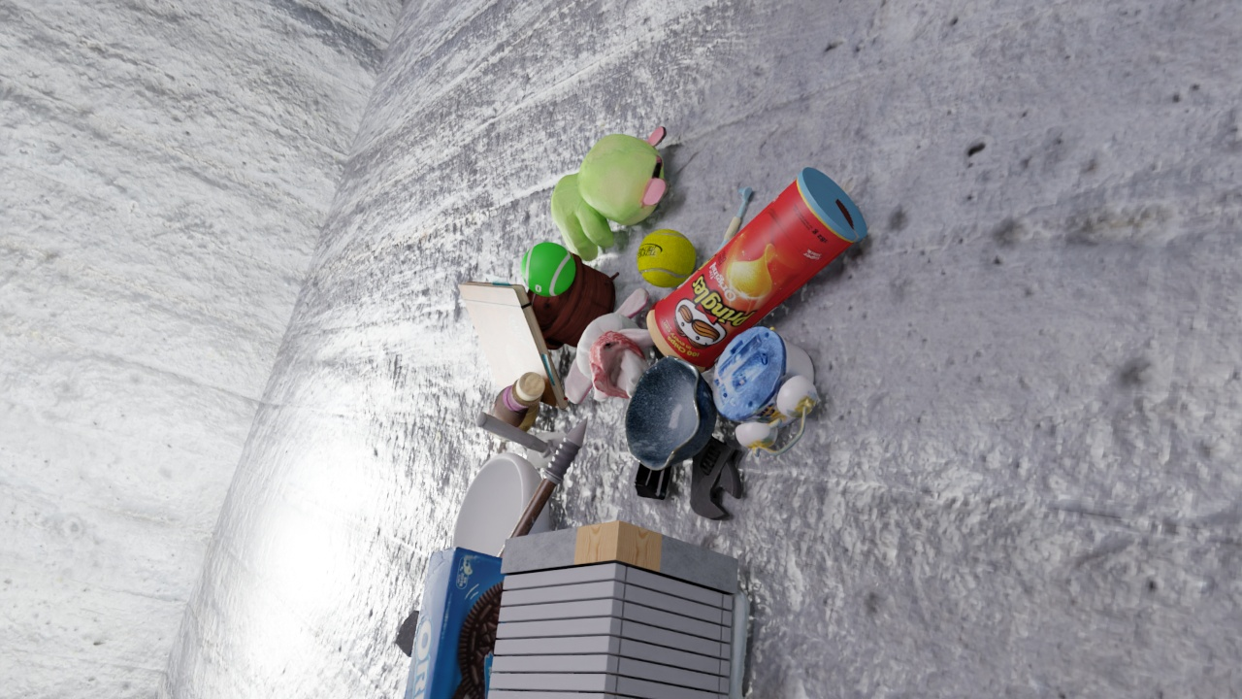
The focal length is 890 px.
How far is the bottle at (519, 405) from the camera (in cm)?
112.6
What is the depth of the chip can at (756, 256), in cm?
84.3
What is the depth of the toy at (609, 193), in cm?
114.2
